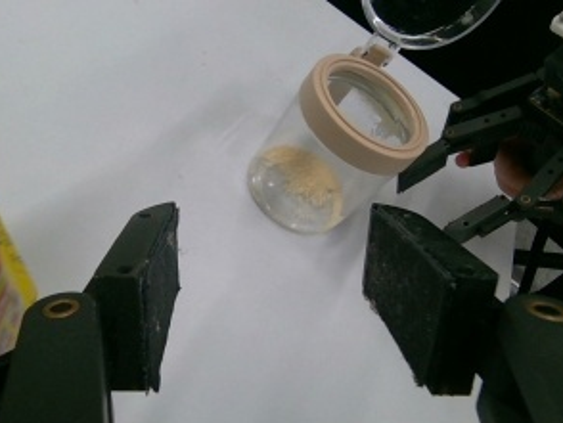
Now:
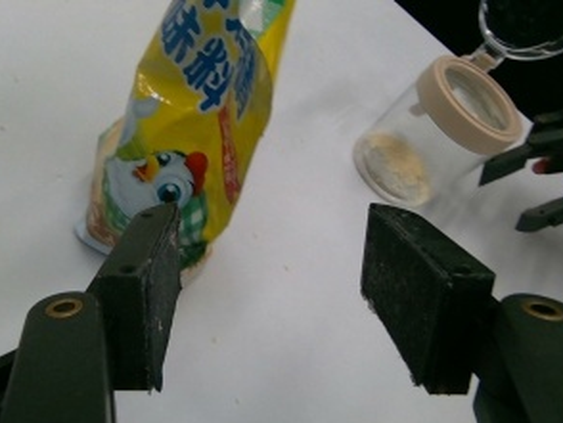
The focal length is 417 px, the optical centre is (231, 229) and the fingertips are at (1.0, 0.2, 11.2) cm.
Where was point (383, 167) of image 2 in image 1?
[284, 189]
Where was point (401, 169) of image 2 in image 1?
[306, 187]
